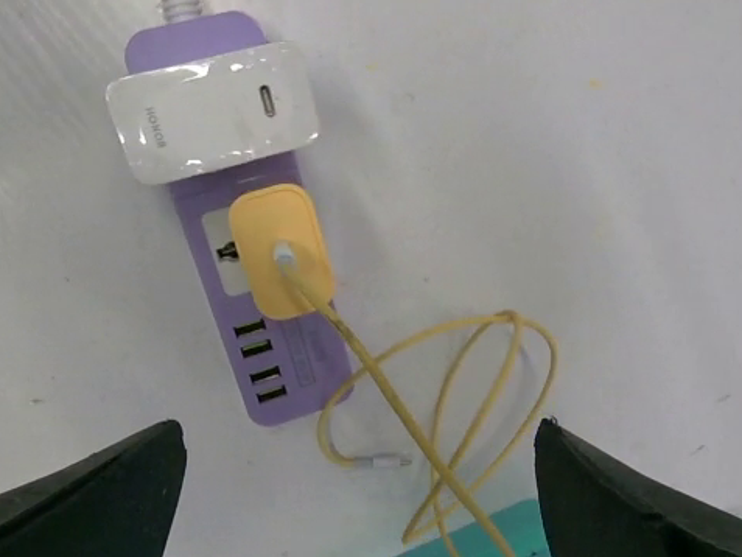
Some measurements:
Operator: If the camera were focused on the white charger, would switching to the purple power strip mean focusing farther away?
Robot: yes
Operator: Should a rope on the white charger be pulled rightwards to centre it in the frame?
Robot: yes
Operator: Taking the top-left corner as the origin, which would have the maximum y pixel coordinate, the purple power strip or the white charger?
Robot: the purple power strip
Operator: If the white charger is the target, which direction of camera turn would correct the aim, left or right?
Robot: left
Operator: If the items were listed from top to bottom as they appear in the image, would the purple power strip come before the white charger?
Robot: no
Operator: Someone says the purple power strip is farther from the camera than the white charger. Are they right?
Robot: yes
